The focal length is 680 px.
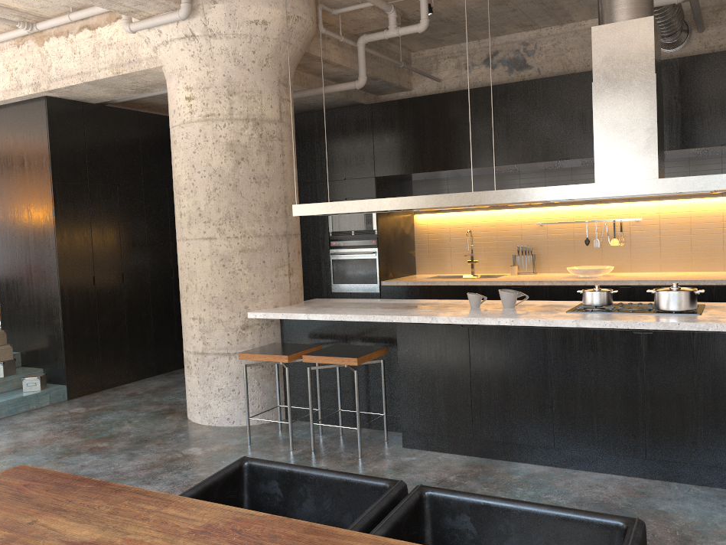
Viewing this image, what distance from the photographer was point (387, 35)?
6.30 m

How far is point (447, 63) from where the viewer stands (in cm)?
841

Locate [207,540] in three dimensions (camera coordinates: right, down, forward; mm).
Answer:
(-416, 717, 1833)

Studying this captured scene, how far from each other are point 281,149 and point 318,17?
4.38 ft

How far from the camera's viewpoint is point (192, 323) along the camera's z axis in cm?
571

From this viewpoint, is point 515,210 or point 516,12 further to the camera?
point 515,210

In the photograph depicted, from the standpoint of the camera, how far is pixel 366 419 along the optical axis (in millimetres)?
5364

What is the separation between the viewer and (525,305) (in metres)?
5.05

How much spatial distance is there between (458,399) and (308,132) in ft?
15.3

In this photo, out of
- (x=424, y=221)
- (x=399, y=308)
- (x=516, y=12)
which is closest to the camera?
(x=399, y=308)

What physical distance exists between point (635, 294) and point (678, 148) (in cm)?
143

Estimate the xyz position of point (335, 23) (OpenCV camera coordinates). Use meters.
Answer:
(-0.28, -2.52, 6.83)

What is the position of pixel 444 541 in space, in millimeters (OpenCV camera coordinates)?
(253, 839, 2125)

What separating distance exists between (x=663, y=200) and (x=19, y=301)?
22.7ft

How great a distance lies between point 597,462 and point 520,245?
424 cm

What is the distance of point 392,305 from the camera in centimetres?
542

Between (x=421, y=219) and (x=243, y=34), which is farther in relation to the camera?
(x=421, y=219)

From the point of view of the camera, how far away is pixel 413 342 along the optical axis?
473 centimetres

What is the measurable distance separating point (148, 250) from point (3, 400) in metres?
2.23

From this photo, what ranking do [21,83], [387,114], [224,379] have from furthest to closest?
[387,114] → [21,83] → [224,379]

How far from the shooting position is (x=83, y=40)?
6.14m

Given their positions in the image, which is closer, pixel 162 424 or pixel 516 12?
pixel 162 424

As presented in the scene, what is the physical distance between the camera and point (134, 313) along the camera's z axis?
758cm
